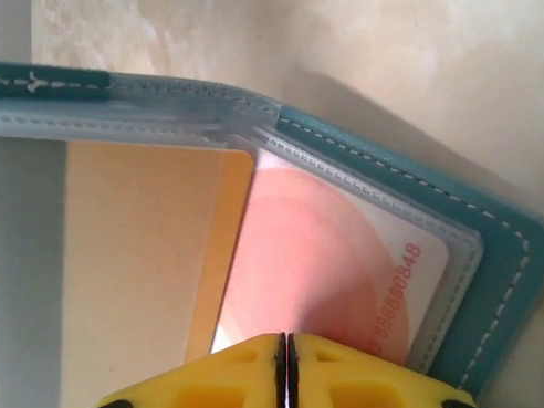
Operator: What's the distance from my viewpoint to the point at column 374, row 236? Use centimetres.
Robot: 7.7cm
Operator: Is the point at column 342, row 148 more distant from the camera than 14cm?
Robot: no
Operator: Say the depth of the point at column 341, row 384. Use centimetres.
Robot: 7.0cm
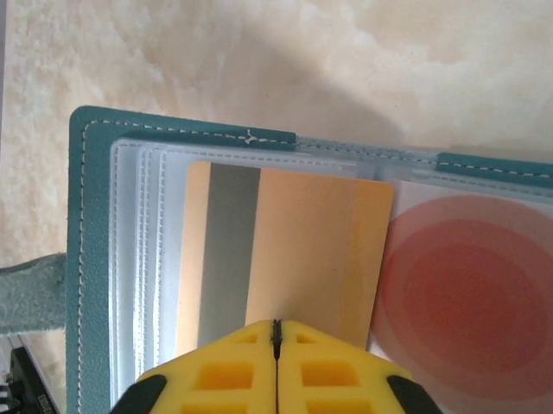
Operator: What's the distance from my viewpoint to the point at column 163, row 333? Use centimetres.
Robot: 10.1cm
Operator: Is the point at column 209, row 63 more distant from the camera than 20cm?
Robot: no
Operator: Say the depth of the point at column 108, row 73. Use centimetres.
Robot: 20.9cm
